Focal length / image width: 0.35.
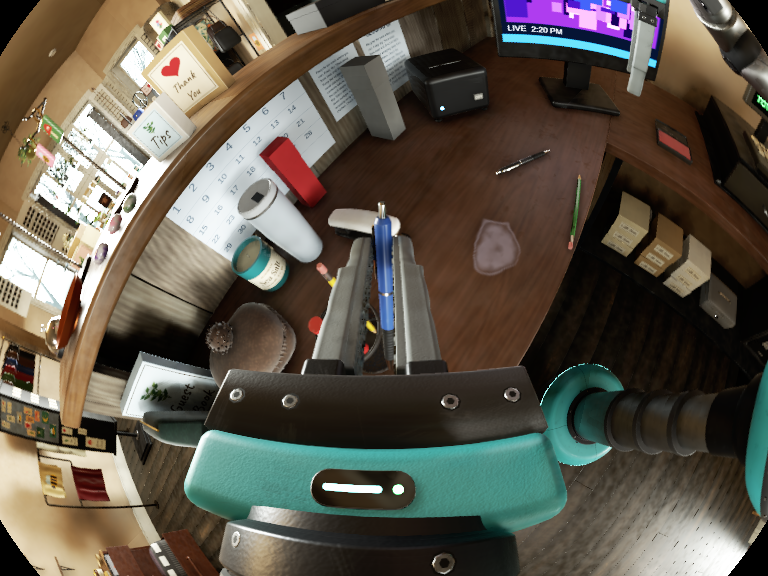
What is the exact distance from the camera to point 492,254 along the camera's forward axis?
1.260ft

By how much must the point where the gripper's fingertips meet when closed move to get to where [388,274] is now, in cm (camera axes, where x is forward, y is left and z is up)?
(-0.1, -0.3, -1.6)

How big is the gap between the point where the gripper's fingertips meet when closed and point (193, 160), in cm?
28.1

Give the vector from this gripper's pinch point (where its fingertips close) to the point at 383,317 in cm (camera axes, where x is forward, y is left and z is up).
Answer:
(1.9, 0.0, -4.4)

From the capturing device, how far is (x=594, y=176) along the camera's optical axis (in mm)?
373

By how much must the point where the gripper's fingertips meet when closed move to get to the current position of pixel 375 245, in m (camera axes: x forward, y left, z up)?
(-0.003, 0.004, 0.002)

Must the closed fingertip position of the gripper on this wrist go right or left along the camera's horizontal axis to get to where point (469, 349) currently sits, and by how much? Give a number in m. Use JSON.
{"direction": "right", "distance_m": 0.115}

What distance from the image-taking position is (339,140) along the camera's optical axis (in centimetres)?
57.2

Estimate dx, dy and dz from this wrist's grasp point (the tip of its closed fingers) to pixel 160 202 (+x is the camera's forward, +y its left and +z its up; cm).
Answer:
(7.2, 27.2, 8.0)

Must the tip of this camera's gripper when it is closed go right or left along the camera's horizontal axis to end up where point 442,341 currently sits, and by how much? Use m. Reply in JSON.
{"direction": "right", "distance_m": 0.081}

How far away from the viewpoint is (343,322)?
0.096 m

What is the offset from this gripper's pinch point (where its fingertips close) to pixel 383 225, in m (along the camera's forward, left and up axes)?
(-0.019, 0.000, 0.011)

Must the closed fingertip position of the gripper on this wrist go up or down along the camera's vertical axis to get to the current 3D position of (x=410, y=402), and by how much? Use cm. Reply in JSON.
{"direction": "down", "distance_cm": 5.0}

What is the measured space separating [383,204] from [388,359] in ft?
0.398

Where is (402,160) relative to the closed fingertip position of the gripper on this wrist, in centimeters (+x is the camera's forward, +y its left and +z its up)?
(35.4, -3.9, 24.2)

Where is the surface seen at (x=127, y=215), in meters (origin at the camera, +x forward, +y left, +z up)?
(0.237, 0.345, 0.097)

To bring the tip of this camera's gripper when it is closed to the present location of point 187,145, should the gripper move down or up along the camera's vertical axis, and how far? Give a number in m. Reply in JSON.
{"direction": "up", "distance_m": 0.149}

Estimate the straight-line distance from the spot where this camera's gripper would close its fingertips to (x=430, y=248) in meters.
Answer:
0.268
